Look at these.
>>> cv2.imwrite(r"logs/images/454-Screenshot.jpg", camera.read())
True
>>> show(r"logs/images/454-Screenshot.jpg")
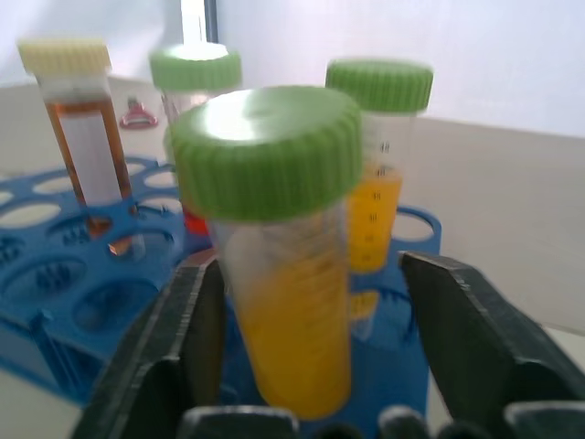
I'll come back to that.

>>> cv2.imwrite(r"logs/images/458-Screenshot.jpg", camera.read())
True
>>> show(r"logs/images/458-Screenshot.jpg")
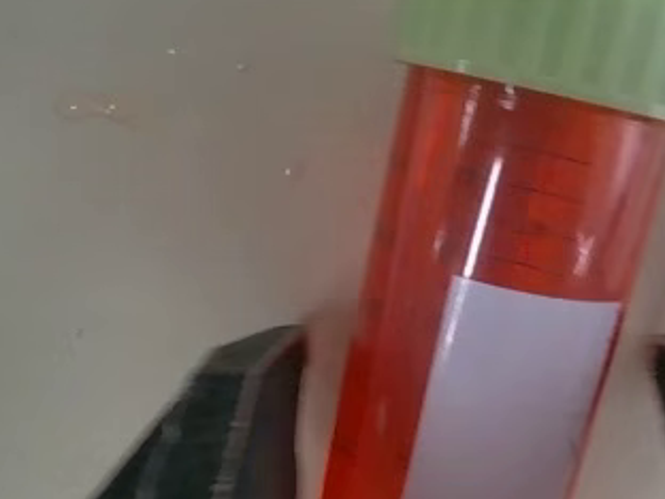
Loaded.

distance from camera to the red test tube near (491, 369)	8.3 centimeters
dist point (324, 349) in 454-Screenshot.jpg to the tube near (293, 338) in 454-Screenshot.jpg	1.0 centimeters
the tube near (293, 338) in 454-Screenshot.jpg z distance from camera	8.2 centimeters
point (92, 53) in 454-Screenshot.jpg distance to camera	16.3 centimeters
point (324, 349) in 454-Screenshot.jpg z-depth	8.7 centimeters
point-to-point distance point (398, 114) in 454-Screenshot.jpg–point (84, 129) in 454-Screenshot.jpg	14.6 centimeters
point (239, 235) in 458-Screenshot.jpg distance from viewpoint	11.2 centimeters
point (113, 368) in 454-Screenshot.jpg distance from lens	5.8 centimeters
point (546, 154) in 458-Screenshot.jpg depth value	7.9 centimeters
